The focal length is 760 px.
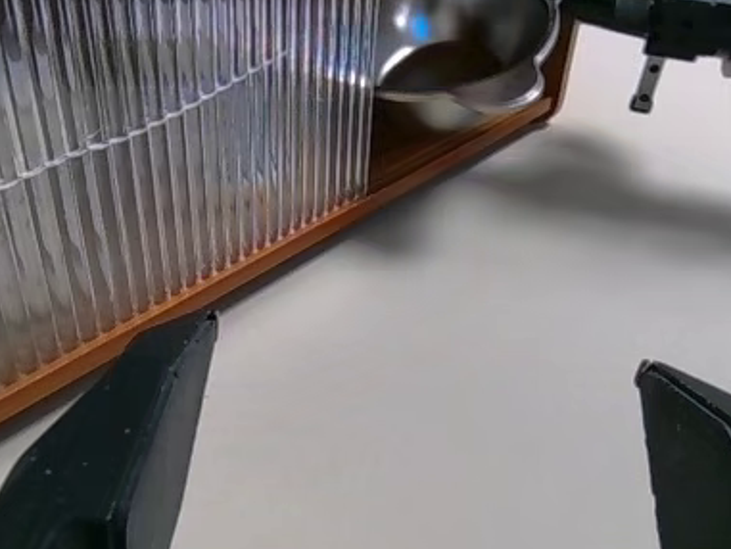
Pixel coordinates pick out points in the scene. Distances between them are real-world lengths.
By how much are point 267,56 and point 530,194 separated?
0.19 meters

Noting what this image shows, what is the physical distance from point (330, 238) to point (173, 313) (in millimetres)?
101

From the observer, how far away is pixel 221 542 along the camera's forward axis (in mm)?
223

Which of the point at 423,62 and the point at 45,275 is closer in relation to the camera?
the point at 45,275

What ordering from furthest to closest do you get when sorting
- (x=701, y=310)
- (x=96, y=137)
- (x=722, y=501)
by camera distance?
(x=701, y=310) > (x=96, y=137) > (x=722, y=501)

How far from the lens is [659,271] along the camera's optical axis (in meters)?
0.36

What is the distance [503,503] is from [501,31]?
10.24 inches

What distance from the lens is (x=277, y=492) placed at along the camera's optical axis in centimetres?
23.9

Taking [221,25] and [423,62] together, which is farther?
[423,62]

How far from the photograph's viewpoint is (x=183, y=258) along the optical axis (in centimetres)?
28.9

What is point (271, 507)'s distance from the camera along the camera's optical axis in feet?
0.77

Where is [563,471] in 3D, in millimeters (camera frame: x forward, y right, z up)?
(252, 67, -67)

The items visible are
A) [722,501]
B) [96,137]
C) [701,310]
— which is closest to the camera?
[722,501]

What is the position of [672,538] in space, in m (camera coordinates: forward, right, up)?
(0.097, 0.040, -0.035)

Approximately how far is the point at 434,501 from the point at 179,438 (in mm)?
167

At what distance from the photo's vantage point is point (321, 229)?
0.35 m

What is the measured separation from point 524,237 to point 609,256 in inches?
1.67

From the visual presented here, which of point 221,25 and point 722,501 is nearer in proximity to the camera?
point 722,501

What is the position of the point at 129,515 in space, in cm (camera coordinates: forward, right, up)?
(6.8, -2.1, -2.2)

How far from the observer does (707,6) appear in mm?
379

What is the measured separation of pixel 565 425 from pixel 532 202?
0.17 metres

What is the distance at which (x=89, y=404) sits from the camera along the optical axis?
0.260 ft

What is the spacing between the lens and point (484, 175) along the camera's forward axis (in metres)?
0.43
